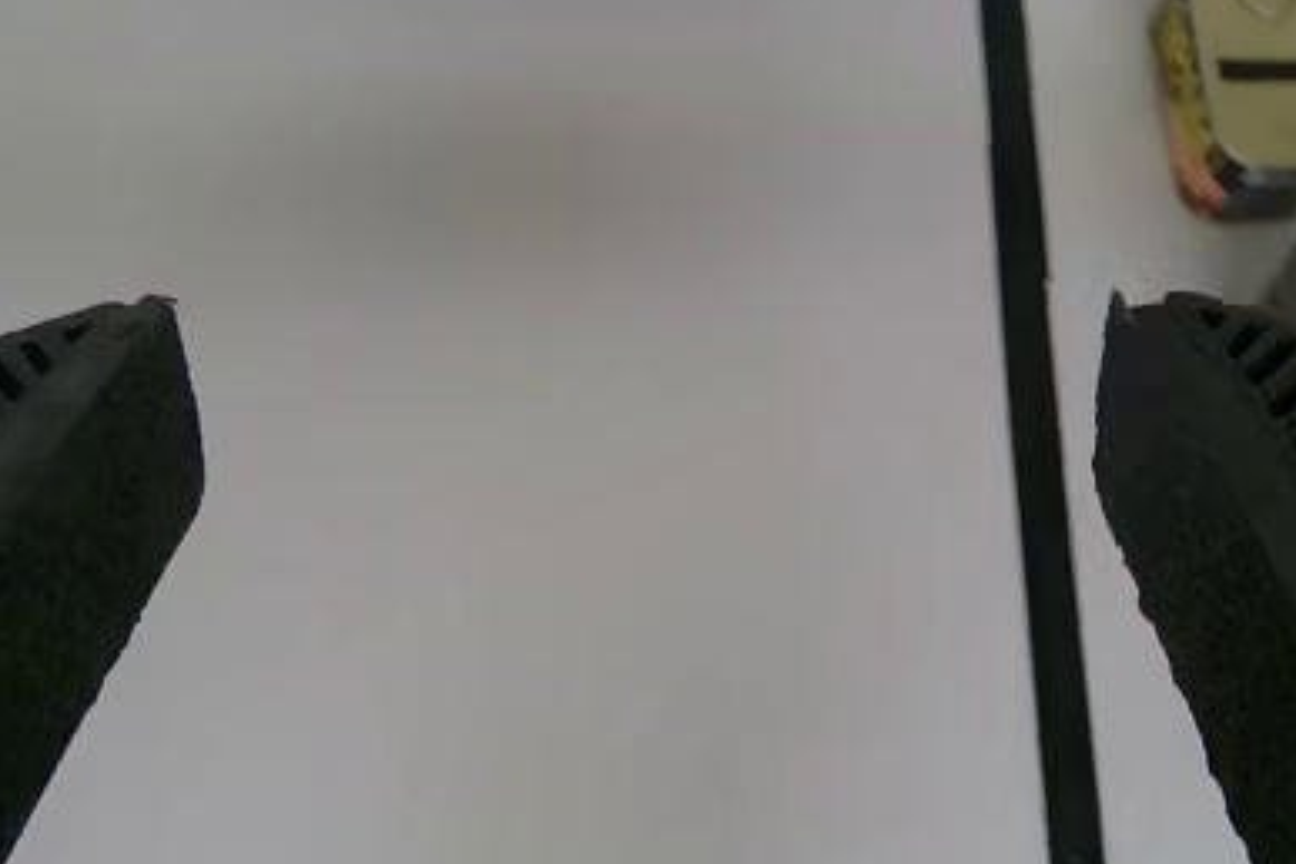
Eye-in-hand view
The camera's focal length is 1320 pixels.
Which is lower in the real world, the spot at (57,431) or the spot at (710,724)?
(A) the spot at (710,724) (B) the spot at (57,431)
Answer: (A)
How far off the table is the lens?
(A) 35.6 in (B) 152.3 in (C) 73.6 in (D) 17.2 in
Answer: (D)
